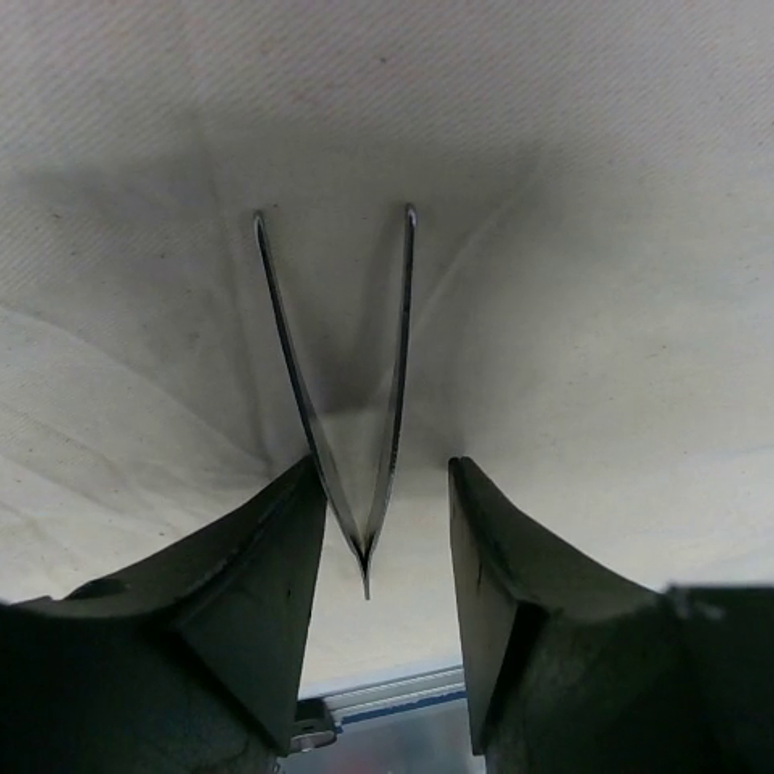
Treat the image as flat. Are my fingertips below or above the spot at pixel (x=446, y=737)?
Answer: Above
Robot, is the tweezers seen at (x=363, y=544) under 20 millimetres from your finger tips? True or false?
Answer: False
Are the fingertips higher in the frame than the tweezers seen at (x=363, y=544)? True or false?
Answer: True
